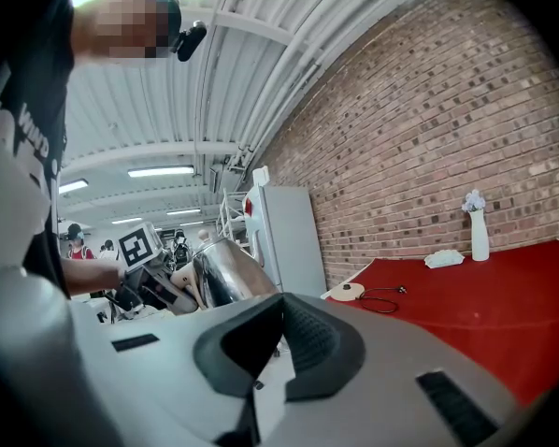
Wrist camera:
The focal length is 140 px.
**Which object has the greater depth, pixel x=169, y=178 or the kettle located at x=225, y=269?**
pixel x=169, y=178

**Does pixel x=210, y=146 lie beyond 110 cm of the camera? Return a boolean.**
true

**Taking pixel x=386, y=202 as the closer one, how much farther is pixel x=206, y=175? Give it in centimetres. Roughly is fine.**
245

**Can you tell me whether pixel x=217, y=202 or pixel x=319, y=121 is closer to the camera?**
pixel x=319, y=121

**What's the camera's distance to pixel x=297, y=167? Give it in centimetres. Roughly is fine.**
158

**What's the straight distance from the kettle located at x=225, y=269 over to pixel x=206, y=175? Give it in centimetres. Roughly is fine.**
374

